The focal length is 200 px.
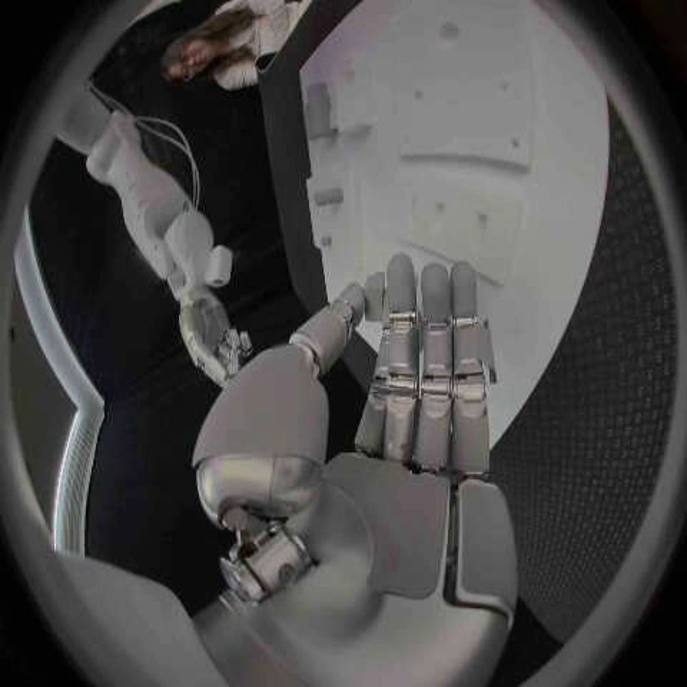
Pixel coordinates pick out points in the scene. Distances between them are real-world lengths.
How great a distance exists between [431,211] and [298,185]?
1.142ft

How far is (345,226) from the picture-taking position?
246 millimetres

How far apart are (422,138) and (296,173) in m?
0.340

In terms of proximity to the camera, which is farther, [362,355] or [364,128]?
[362,355]

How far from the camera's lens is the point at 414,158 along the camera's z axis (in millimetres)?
132

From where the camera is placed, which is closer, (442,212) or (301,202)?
(442,212)

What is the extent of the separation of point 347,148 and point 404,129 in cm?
9.9

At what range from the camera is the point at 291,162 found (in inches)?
13.96

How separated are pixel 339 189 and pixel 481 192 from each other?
16.8 centimetres

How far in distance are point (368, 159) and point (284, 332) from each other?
103.4cm

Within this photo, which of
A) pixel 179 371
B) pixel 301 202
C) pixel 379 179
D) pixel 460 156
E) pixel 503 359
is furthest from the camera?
pixel 179 371

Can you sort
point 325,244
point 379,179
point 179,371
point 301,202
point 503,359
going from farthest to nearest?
1. point 179,371
2. point 301,202
3. point 325,244
4. point 379,179
5. point 503,359

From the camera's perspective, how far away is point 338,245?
0.285m

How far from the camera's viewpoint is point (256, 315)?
1.275 meters

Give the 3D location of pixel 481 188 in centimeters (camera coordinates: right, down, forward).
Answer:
(9.2, -8.5, 9.8)

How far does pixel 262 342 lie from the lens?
1.088 m

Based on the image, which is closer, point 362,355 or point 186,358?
point 362,355

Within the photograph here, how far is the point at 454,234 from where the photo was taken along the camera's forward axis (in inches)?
5.17

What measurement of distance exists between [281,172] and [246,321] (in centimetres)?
99.6

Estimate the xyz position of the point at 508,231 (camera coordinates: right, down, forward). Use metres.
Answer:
(0.106, -0.059, 0.093)

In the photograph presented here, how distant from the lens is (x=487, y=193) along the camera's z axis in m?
0.097

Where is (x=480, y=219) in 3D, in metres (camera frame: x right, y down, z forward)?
(0.094, -0.070, 0.108)

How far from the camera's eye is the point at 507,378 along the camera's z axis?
0.130 meters
